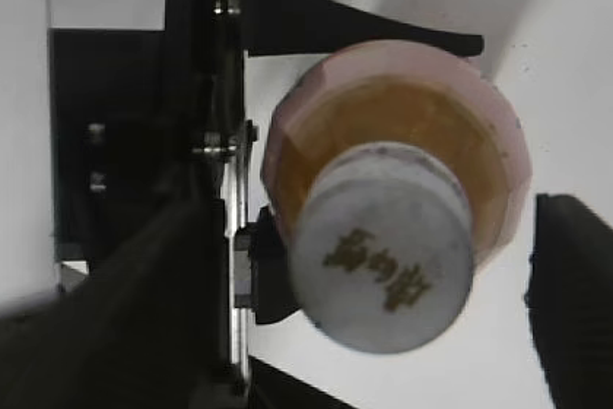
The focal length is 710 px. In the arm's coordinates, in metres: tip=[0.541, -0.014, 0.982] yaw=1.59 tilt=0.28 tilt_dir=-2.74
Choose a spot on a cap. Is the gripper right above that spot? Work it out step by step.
Cap: pixel (384, 269)
Where the gripper would land: (372, 252)
Offset right in the picture ≈ 0.004 m
Offset up in the picture ≈ 0.005 m, after correcting for the viewing angle (in raw pixels, the point is below the landing spot)
Picture right, in the arm's axes = (cos(yaw), sin(yaw)) = (cos(1.59), sin(1.59)) = (-0.019, 1.000)
Picture up, in the arm's axes = (-sin(yaw), cos(yaw)) = (-1.000, -0.019)
Move = offset right × picture right + offset up × picture up = 0.004 × (-0.019, 1.000) + 0.005 × (-1.000, -0.019) = (-0.005, 0.004) m
New position = tip + move = (0.541, -0.014) + (-0.005, 0.004) = (0.536, -0.010) m
Length of the move = √((-0.005)² + 0.004²) = 0.006 m
Lined up (within 0.02 m)? 0.006 < 0.02, so yes
